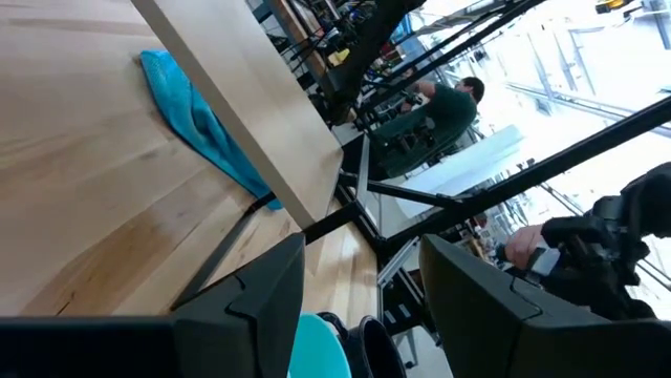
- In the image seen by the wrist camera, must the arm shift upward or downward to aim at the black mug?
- Down.
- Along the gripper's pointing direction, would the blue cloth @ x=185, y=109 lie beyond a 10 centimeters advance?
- Yes.
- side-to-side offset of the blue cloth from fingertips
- Left 20.0 centimeters.
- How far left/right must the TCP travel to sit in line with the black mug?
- Right 3.7 centimeters.
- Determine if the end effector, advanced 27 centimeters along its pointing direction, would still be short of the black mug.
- No.
